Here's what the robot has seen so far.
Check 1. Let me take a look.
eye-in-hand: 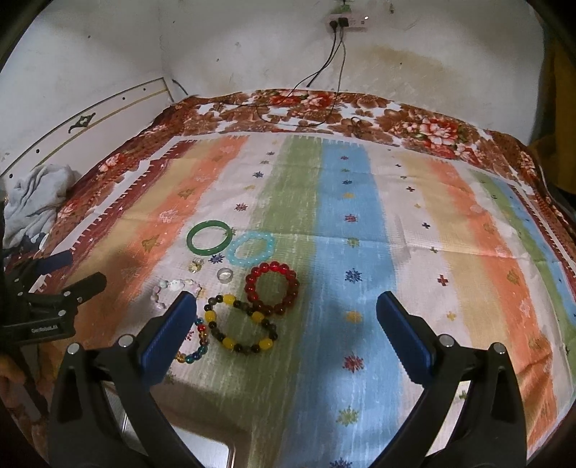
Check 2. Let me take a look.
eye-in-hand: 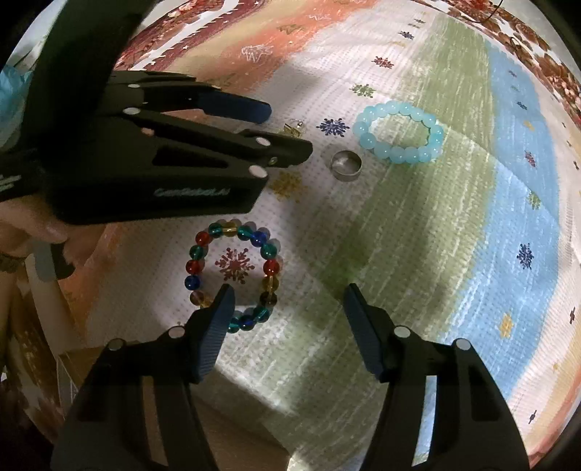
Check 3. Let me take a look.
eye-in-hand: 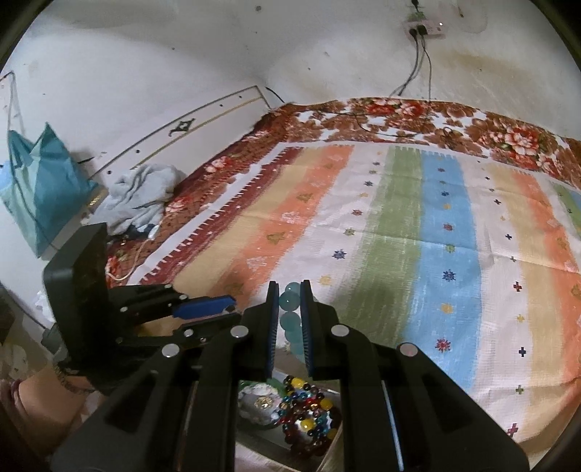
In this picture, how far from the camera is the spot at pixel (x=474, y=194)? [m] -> 0.384 m.
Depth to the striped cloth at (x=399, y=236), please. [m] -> 0.368 m.
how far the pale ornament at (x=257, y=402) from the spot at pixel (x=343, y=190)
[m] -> 0.459 m.
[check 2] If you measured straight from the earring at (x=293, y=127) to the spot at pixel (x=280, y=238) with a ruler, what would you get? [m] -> 0.085 m.
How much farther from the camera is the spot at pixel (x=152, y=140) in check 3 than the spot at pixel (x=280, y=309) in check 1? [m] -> 0.503 m.
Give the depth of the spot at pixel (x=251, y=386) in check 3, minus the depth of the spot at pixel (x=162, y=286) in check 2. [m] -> 0.103 m.
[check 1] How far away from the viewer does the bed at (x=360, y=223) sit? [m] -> 0.352 m.
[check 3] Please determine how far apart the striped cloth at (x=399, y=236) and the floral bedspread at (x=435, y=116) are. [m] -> 0.728 m.
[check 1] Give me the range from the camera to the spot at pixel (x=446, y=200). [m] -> 0.402 m.
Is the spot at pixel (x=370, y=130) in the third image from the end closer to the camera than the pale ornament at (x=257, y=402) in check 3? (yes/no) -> No.
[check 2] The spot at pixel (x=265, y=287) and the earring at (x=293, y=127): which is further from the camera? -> The earring at (x=293, y=127).
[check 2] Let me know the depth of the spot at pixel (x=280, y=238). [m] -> 0.132 m.
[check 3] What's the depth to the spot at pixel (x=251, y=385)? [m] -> 0.235 m.
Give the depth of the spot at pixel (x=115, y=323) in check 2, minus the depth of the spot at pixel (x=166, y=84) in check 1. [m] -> -0.766 m.
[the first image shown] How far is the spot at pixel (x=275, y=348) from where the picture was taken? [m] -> 0.214 m.
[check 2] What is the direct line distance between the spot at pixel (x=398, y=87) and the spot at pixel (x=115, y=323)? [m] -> 0.318 m.
